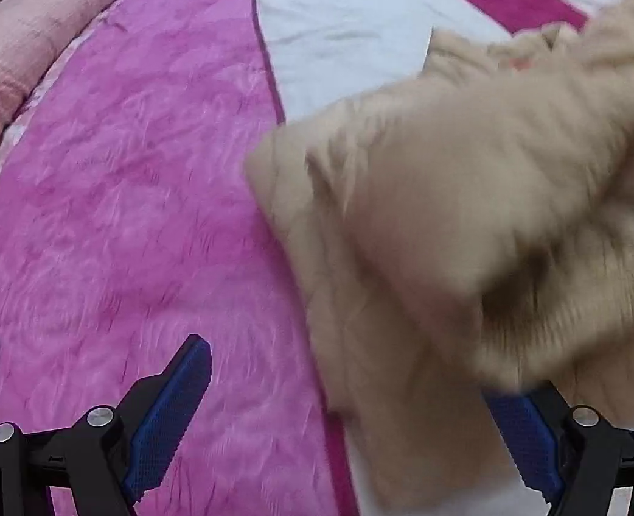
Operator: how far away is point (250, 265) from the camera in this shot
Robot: about 22.3 cm
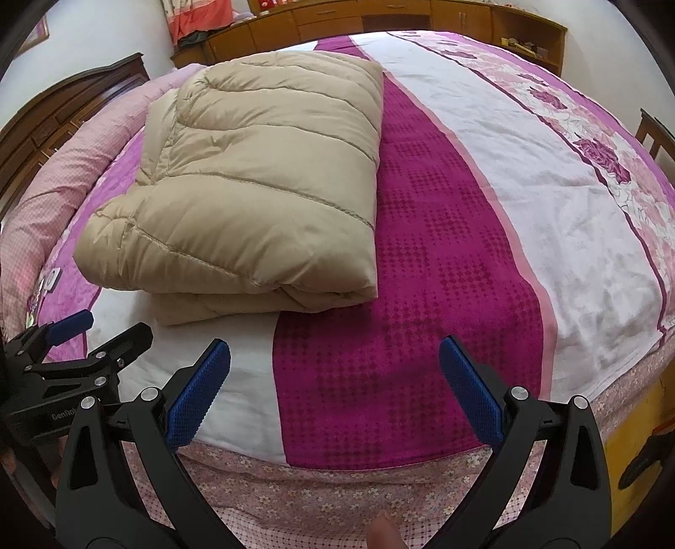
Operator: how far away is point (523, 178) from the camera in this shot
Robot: about 20.0 cm
